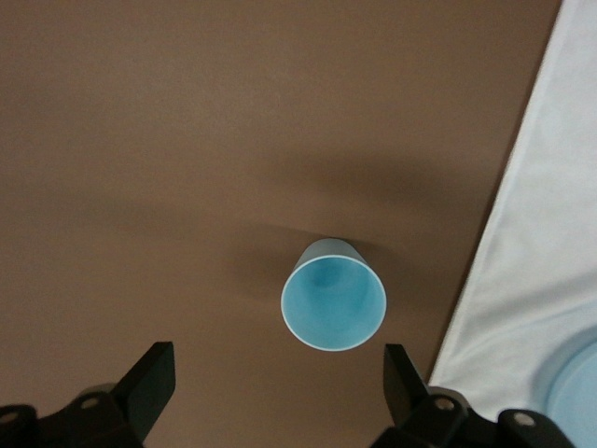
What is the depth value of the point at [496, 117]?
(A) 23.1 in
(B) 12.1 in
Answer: (B) 12.1 in
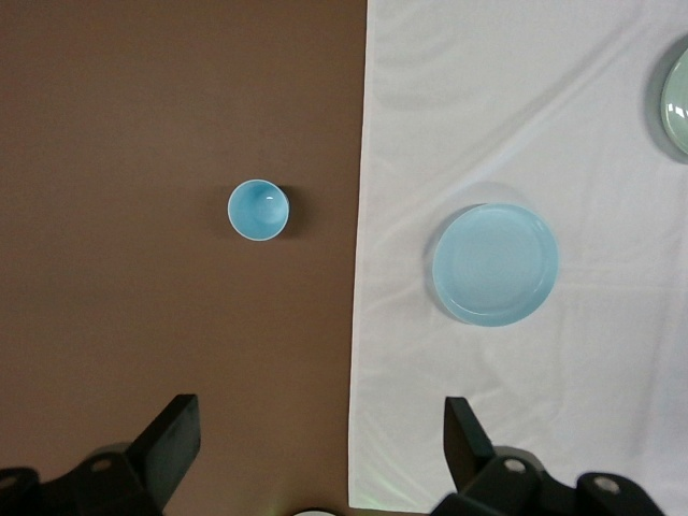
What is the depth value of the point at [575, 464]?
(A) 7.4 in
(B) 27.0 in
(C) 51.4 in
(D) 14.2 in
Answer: (B) 27.0 in
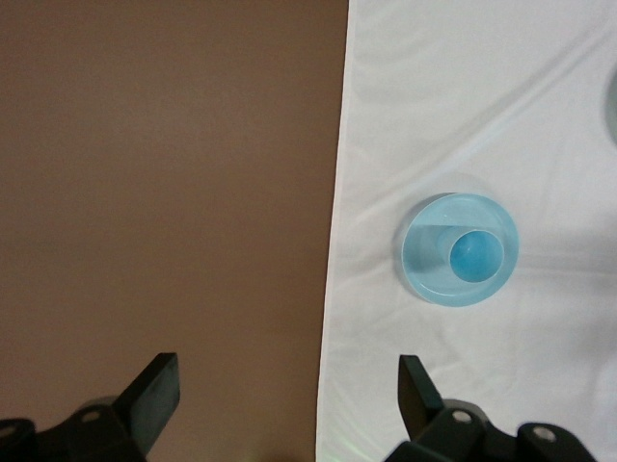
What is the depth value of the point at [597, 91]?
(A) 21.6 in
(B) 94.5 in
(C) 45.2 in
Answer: (A) 21.6 in
